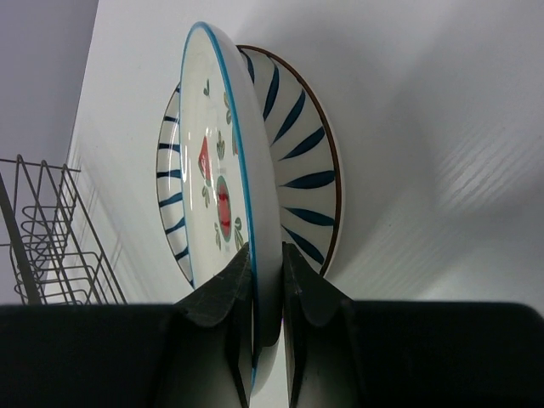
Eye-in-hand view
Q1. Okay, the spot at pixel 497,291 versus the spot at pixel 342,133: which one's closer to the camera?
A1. spot at pixel 497,291

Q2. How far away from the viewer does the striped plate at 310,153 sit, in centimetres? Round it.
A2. 20

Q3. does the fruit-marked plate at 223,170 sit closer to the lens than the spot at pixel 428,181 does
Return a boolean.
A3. False

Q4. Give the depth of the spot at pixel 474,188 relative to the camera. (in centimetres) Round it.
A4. 15

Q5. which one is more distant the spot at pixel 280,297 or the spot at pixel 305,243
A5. spot at pixel 305,243

